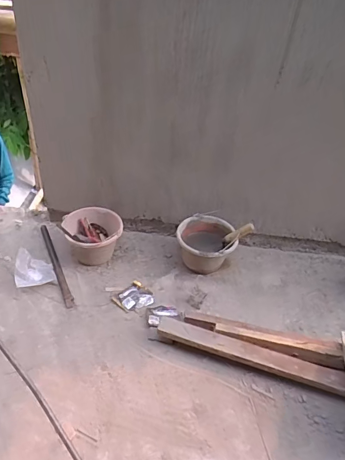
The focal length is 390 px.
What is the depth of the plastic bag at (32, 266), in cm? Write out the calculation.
Endpoints: (13, 276), (55, 276)
Actual span ≈ 15.8 cm
Span in pixels = 55 - 13 = 42 px
Distance = focal length * actual span / span in pixels = 390 * 15.8 / 42 = 146.7 cm
